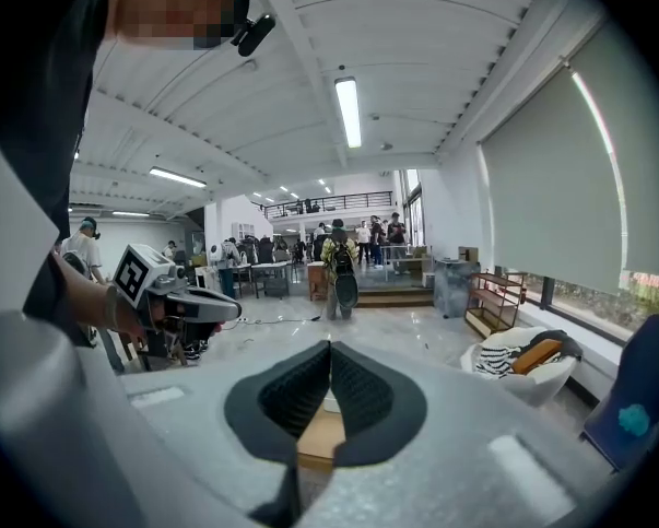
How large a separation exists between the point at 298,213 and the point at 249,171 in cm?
231.6

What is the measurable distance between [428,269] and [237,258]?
4.70 metres

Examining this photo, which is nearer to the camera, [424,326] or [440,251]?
[424,326]

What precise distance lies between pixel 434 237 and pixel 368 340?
126.16 inches

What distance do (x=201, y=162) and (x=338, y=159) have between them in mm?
2858

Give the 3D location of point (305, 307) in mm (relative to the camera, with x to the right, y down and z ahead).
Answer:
(-467, 855, 3158)

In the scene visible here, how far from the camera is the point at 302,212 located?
17.256 ft

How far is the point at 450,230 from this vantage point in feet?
9.45

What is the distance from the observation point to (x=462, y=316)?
2059mm

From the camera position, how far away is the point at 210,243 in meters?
4.49

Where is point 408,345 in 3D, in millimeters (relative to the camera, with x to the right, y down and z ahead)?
(902, 941, 1699)

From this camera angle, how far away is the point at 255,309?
121.93 inches

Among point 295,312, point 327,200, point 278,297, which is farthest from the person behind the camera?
point 327,200

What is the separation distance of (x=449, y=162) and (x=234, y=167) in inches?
165.44

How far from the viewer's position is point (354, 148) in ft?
9.05

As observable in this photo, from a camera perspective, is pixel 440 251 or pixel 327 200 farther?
pixel 327 200

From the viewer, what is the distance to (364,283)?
3.76 m

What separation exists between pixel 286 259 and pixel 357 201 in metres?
3.09

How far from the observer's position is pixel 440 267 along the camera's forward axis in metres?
2.31

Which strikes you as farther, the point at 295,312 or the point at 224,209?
the point at 224,209

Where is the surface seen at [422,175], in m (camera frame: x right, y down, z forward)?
(2.539, -2.394, 3.856)

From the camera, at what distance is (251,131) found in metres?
2.00

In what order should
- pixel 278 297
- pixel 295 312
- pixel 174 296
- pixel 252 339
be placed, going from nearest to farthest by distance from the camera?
pixel 174 296
pixel 252 339
pixel 295 312
pixel 278 297
